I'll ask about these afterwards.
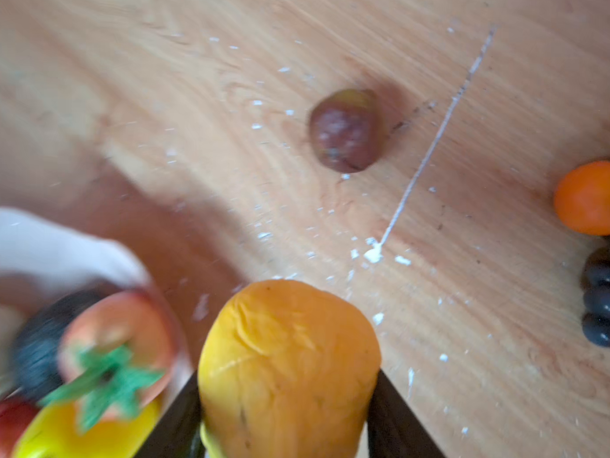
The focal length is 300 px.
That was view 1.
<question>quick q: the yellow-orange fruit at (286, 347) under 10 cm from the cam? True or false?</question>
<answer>True.</answer>
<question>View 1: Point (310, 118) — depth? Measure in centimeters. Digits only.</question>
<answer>19.2</answer>
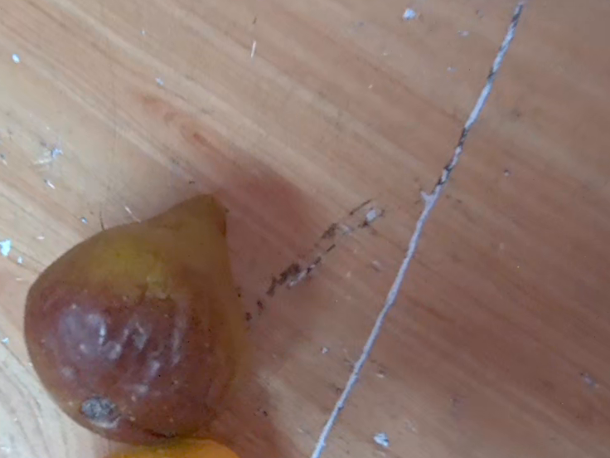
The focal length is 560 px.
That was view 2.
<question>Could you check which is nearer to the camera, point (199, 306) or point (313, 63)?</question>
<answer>point (199, 306)</answer>
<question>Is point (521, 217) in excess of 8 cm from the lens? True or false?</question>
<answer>True.</answer>
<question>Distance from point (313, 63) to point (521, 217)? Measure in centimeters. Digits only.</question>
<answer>7.0</answer>
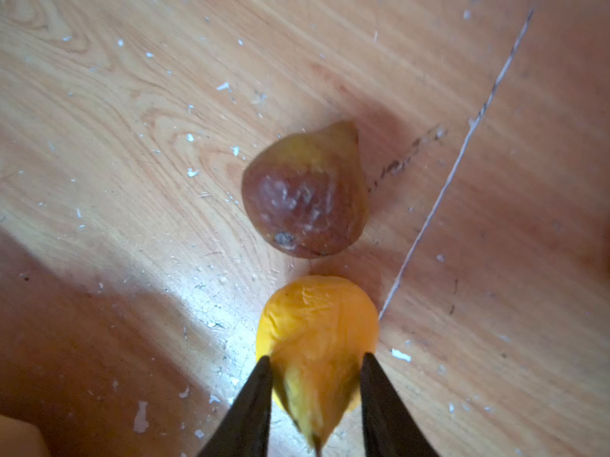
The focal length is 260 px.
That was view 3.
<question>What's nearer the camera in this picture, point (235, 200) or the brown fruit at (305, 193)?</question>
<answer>brown fruit at (305, 193)</answer>
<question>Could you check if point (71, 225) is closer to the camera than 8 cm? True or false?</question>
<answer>False.</answer>
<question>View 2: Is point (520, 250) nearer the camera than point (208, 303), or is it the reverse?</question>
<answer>point (208, 303)</answer>
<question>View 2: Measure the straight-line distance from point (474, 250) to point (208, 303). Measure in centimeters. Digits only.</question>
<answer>8.6</answer>
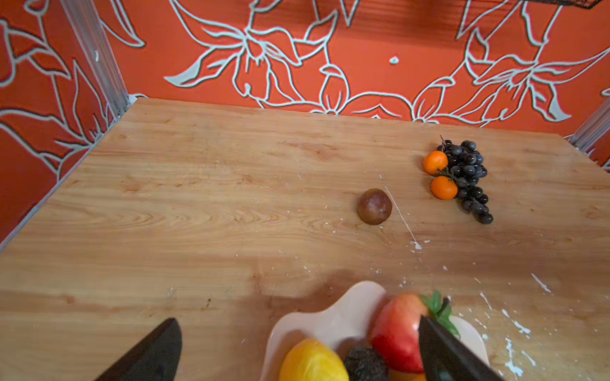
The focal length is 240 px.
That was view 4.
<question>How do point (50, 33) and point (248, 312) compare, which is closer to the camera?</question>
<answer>point (248, 312)</answer>
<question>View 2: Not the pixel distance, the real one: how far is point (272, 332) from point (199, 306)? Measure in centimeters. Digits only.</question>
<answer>4.9</answer>
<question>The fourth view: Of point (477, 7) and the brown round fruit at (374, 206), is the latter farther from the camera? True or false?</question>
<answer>False.</answer>
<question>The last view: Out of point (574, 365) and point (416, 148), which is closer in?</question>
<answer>point (574, 365)</answer>
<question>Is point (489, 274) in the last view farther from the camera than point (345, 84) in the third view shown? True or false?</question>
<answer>True.</answer>
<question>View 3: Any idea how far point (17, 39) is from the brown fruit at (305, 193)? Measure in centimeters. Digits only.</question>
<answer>20.4</answer>
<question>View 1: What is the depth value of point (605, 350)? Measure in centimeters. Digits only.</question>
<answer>21.4</answer>
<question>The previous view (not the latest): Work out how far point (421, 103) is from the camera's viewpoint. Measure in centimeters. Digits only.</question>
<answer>12.4</answer>
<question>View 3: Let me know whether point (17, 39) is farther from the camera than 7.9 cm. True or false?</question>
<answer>True.</answer>
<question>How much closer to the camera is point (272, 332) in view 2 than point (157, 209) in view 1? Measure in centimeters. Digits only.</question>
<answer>7.8</answer>
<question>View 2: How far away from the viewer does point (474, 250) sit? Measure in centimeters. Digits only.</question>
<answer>17.4</answer>
